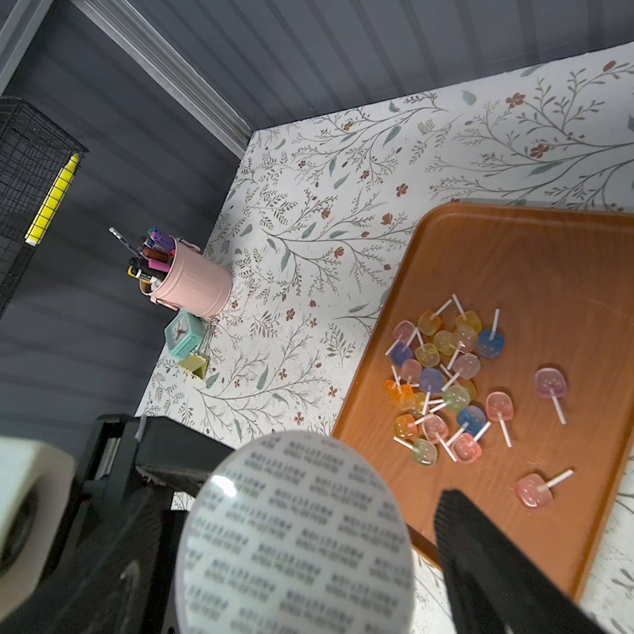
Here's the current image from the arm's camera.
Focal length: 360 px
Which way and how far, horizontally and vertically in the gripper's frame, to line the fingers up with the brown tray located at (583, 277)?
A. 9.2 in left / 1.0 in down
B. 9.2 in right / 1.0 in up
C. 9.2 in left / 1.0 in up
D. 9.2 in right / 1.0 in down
D
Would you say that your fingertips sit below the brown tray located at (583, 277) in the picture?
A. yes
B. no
A
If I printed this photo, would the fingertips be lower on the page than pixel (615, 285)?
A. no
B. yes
B
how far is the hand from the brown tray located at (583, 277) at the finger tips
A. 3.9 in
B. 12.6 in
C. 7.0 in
B
